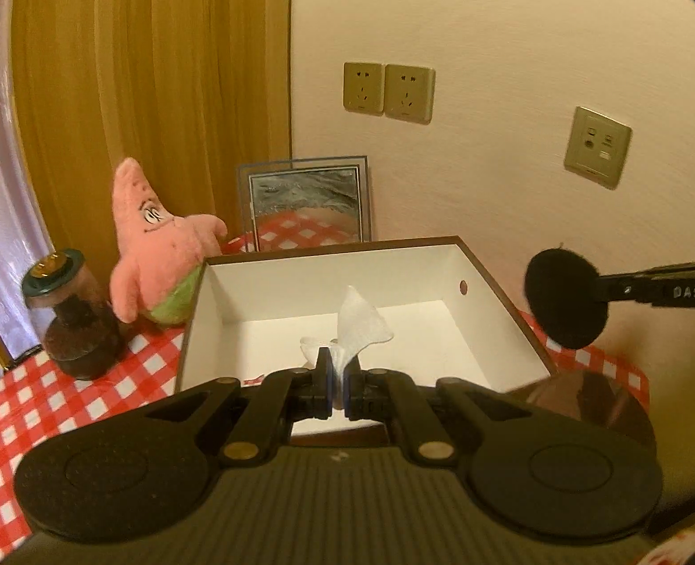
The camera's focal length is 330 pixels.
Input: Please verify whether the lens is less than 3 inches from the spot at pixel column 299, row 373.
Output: No.
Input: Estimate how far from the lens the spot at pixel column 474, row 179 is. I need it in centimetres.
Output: 46.0 centimetres.
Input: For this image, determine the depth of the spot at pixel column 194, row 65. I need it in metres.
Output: 0.405 metres.
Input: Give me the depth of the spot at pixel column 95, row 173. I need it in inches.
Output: 14.2 inches.
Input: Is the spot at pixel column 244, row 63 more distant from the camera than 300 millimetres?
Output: Yes.
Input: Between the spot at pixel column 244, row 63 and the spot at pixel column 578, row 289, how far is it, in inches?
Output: 23.4 inches.
